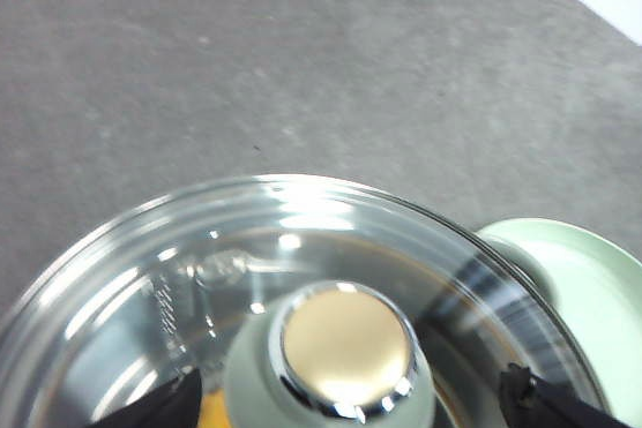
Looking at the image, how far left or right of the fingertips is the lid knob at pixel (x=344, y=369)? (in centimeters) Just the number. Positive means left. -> +0.2
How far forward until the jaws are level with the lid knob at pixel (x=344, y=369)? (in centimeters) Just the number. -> 1.7
